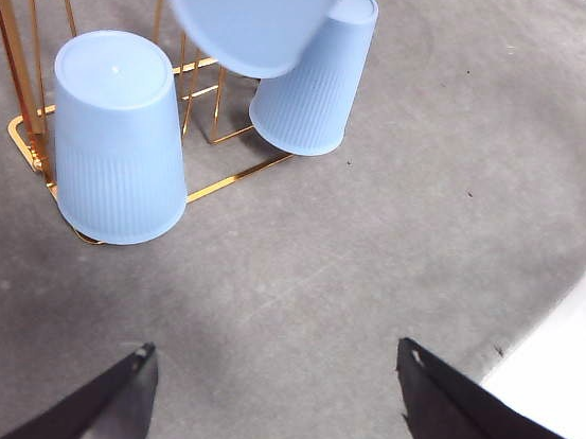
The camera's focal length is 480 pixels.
The real width of the cup at (x=122, y=189) is roughly 7 cm.
The true length of the cup at (x=122, y=189), not its pixel size, is 12 cm.
The range from the camera to the white strip at (x=550, y=380) is 40 cm.
Along the camera's viewing axis, the cup at (x=122, y=189) is 27 cm out.
